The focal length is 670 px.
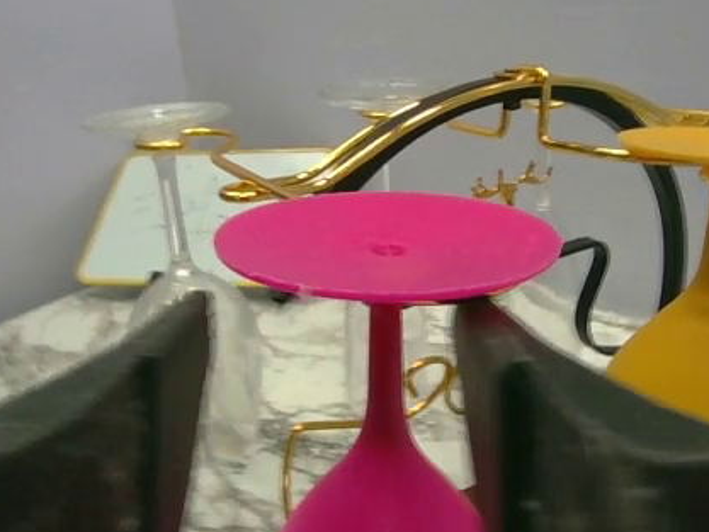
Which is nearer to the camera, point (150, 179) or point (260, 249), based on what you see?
point (260, 249)

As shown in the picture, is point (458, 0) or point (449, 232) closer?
point (449, 232)

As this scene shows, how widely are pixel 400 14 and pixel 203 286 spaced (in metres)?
0.500

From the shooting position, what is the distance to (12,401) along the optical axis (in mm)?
91

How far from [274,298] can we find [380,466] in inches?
24.57

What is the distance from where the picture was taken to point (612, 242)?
0.684 metres

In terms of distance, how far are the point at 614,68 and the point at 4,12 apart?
2.206ft

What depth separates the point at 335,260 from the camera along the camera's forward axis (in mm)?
136

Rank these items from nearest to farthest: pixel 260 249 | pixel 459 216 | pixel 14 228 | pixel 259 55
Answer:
1. pixel 260 249
2. pixel 459 216
3. pixel 14 228
4. pixel 259 55

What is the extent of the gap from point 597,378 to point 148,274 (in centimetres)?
75.0

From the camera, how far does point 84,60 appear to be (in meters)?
0.840

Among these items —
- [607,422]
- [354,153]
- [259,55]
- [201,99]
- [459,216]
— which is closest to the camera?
[607,422]

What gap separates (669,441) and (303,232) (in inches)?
3.87

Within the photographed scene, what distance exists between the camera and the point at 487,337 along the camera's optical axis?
0.115 meters

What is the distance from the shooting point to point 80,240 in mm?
882

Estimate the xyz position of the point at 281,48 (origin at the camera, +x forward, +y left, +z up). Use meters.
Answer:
(0.855, 0.095, 0.283)

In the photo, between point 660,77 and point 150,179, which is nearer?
point 660,77

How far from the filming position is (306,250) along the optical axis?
0.461 ft

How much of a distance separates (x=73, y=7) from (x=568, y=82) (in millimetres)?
727

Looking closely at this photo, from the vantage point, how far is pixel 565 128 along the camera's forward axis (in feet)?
2.200

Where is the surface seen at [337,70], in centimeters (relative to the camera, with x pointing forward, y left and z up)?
(81.7, 2.1, 24.3)

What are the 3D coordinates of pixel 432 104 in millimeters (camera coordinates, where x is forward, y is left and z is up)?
(262, -31, 64)

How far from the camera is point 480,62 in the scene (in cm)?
69.9
